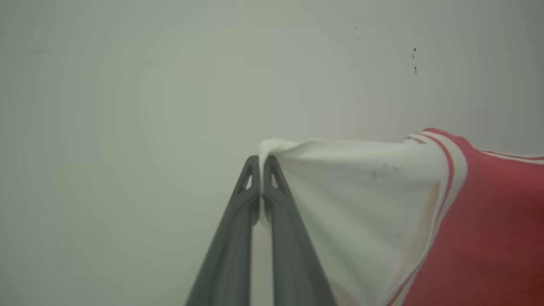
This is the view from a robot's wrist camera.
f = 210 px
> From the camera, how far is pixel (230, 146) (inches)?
12 in
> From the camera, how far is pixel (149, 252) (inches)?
12 in
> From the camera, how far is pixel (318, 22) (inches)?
12 in
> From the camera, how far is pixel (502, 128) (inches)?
11 in
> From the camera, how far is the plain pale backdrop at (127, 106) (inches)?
11 in
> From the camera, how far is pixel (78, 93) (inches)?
11 in
